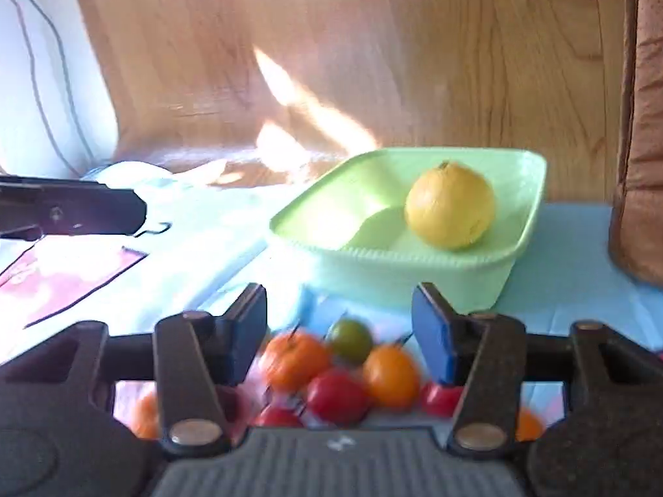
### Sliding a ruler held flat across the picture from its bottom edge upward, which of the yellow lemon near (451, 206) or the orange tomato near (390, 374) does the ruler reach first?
the orange tomato

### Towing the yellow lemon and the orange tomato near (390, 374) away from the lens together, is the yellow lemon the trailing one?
no

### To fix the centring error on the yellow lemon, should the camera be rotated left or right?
right

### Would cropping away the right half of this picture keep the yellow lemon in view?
no

